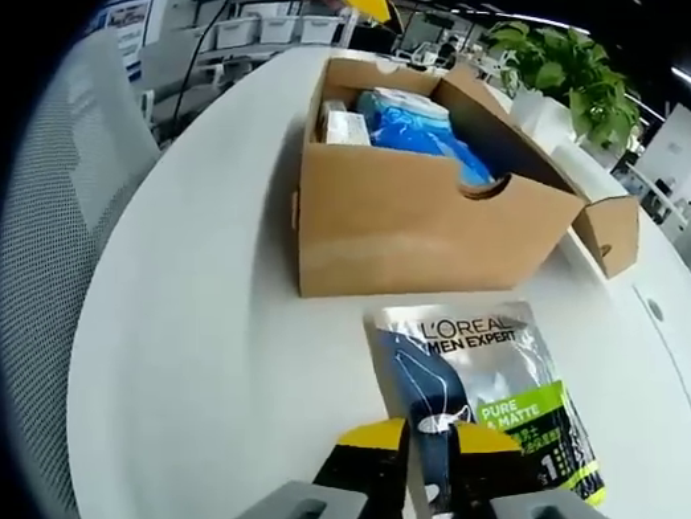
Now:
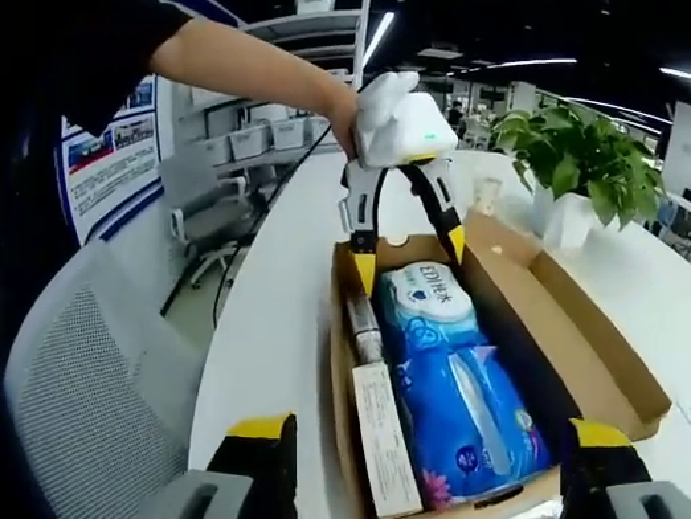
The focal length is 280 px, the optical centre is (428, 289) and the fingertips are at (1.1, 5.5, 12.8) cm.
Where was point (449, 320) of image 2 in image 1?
[427, 114]
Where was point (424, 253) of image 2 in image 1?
[408, 85]
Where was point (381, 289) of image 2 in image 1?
[362, 97]
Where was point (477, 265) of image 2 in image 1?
[456, 91]
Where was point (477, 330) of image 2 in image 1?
[450, 131]
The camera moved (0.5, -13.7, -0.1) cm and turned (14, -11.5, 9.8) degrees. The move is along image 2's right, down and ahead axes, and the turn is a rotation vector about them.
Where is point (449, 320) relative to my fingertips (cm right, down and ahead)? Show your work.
Same point in image 1: (427, 114)
Lens distortion: too large to triangulate
Depth by eye ~ 25.9 cm
Right of the camera = (x - centre x) * depth / focal length = (449 - 428) * 25.9 / 280 = 1.9 cm
Down from the camera = (y - centre y) * depth / focal length = (320 - 289) * 25.9 / 280 = 2.9 cm
From the fingertips = (right, down, depth) - fingertips = (1.9, 2.9, 25.9) - (1.1, 5.5, 12.8) = (0.8, -2.6, 13.1) cm
Is that point where the fingertips would close? no
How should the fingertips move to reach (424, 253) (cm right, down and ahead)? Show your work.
Same point in image 1: (408, 85)
Lens distortion: too large to triangulate
Depth by eye ~ 35.0 cm
Right of the camera = (x - centre x) * depth / focal length = (424 - 428) * 35.0 / 280 = -0.5 cm
Down from the camera = (y - centre y) * depth / focal length = (253 - 289) * 35.0 / 280 = -4.5 cm
From the fingertips = (right, down, depth) - fingertips = (-0.5, -4.5, 35.0) - (1.1, 5.5, 12.8) = (-1.6, -10.0, 22.2) cm
Is that point where the fingertips would close? no
